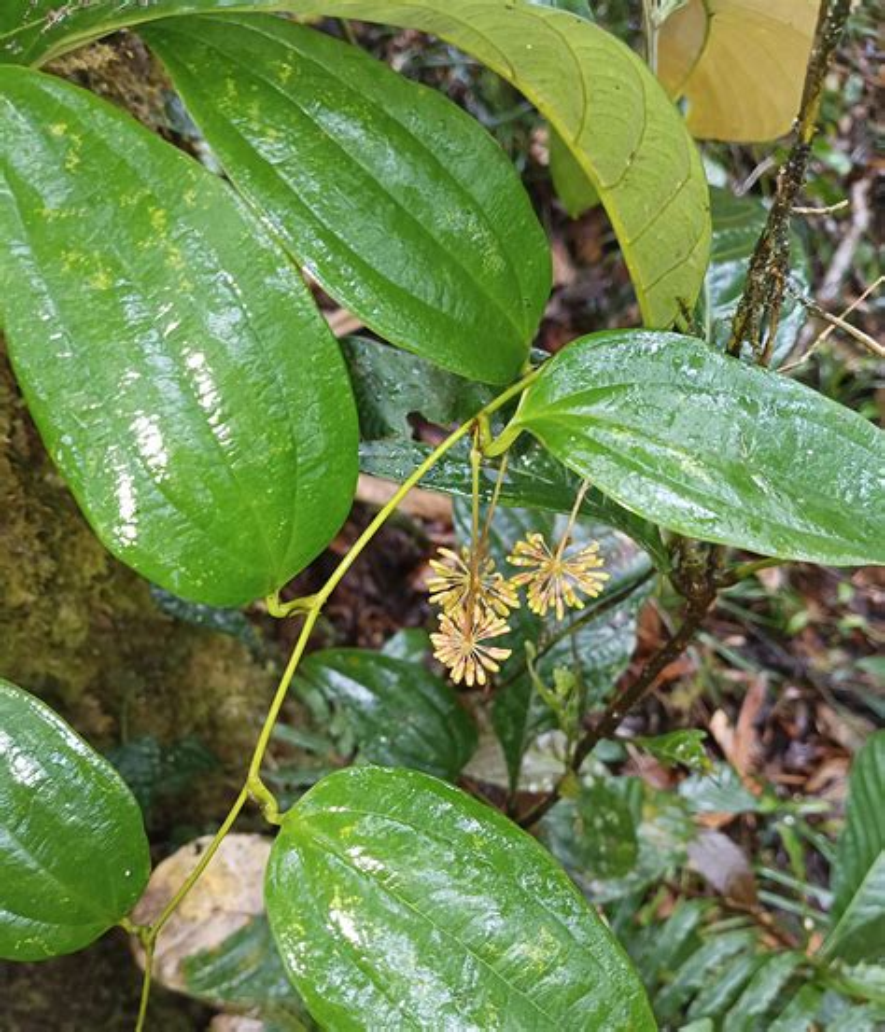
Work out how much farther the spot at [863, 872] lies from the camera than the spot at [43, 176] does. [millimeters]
225
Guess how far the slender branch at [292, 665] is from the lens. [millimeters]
371
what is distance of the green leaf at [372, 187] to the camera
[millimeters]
396
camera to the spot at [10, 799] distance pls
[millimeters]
376
